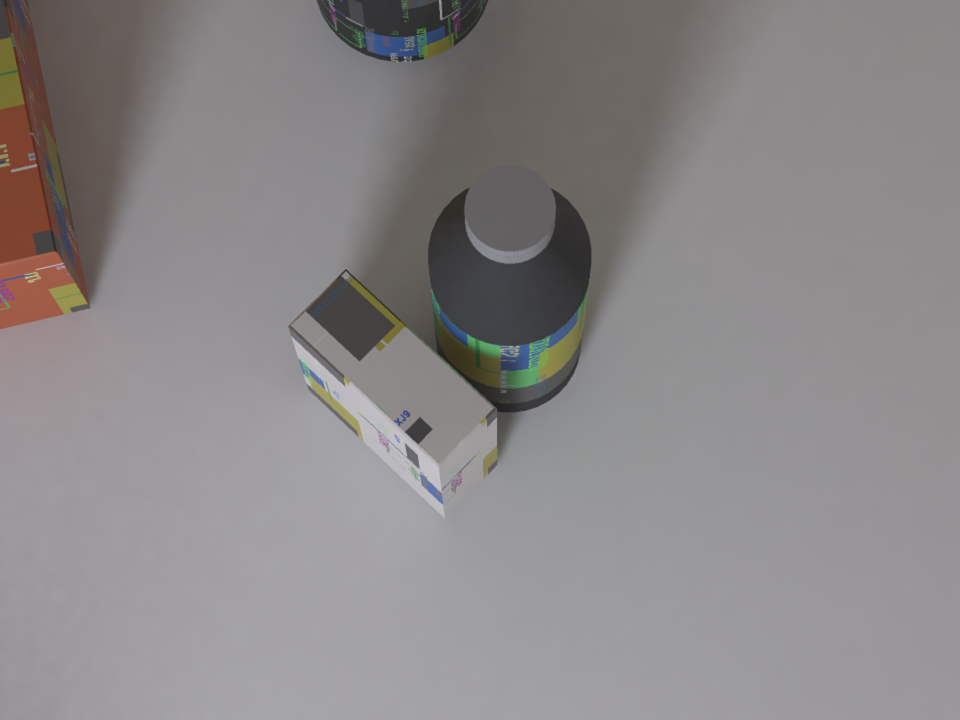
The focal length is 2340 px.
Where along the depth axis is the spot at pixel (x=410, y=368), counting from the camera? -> 82.9 cm
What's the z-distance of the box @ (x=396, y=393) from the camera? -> 82.7 cm
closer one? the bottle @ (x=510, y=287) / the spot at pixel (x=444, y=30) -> The bottle @ (x=510, y=287)
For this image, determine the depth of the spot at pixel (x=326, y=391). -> 88.7 cm
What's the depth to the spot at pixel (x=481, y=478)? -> 90.7 cm
